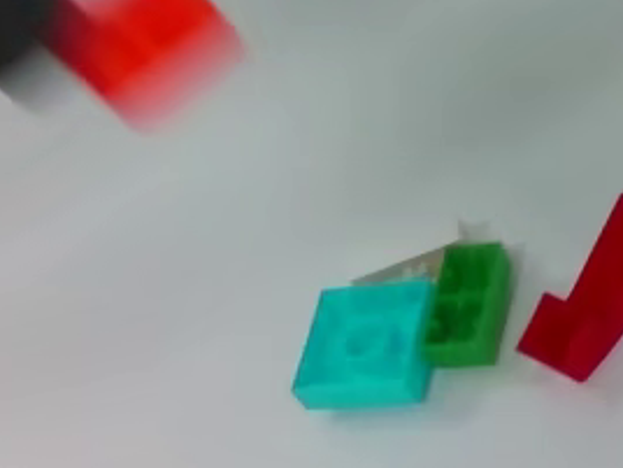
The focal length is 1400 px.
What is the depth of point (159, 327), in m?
0.40
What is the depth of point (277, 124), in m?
0.45
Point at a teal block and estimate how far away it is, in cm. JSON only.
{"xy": [361, 362], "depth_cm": 34.3}
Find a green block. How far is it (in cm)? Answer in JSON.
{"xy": [470, 308], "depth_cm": 34.7}
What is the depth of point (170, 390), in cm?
38.2
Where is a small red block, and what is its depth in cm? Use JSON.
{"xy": [575, 331], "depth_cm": 32.8}
